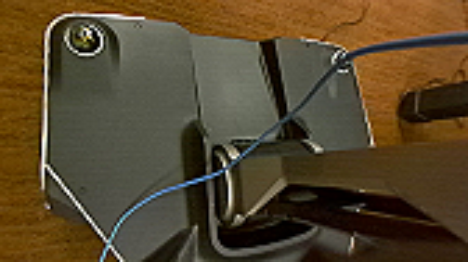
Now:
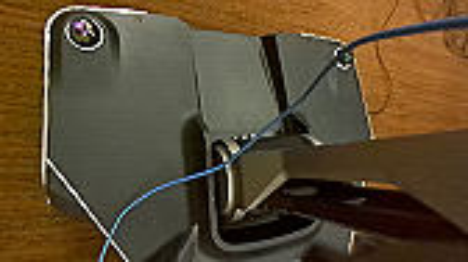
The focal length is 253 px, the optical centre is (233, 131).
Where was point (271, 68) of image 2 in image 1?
[271, 75]
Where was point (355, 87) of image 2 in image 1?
[355, 93]
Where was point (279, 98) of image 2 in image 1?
[279, 105]
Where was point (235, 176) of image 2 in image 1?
[235, 182]
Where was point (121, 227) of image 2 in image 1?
[120, 231]
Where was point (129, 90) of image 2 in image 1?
[129, 96]
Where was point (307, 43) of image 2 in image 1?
[307, 48]
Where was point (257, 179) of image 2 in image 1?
[256, 186]
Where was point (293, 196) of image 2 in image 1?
[293, 202]
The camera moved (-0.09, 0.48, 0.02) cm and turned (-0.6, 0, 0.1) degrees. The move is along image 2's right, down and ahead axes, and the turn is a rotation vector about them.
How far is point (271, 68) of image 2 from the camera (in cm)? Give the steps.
In image 1: (271, 75)
Lens distortion: small
Without the rotation = (271, 75) rotated by (0.6, 0, -0.1) degrees = (271, 72)
Parallax in y = 72 − 68 = 4 px, too small to triangulate
Depth by eye ≈ 55.5 cm
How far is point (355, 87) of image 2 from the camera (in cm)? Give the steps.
In image 1: (355, 93)
Lens distortion: small
Without the rotation = (355, 93) rotated by (0.6, 0, -0.1) degrees = (355, 90)
Parallax in y = 90 − 87 = 3 px, too small to triangulate
Depth by eye ≈ 62.1 cm
